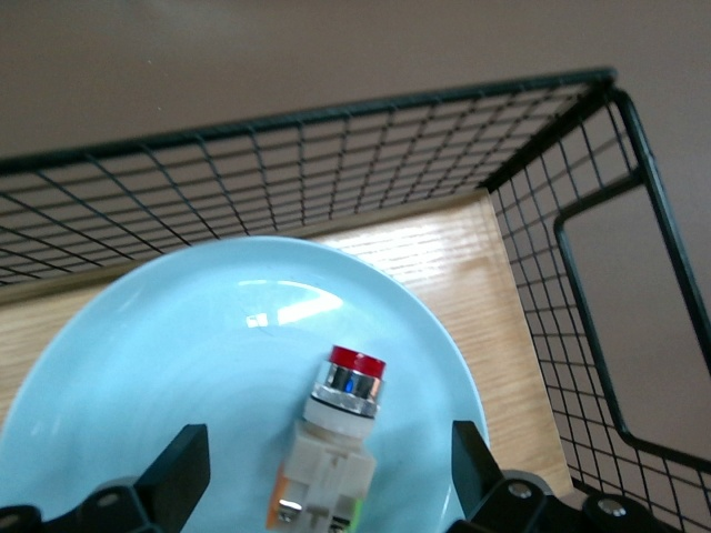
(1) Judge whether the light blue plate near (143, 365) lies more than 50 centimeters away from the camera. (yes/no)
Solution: No
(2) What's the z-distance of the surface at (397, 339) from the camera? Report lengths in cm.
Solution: About 21.6 centimeters
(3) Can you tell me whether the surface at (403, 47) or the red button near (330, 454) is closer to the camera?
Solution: The red button near (330, 454)
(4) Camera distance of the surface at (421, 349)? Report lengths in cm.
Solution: About 21.5 centimeters
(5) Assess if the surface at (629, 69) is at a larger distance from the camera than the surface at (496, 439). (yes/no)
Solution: Yes
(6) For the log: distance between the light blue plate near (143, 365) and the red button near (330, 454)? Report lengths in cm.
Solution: About 9.4 centimeters
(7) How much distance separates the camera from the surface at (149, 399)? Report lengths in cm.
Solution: About 19.5 centimeters
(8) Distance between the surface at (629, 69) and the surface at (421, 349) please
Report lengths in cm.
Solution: About 43.1 centimeters
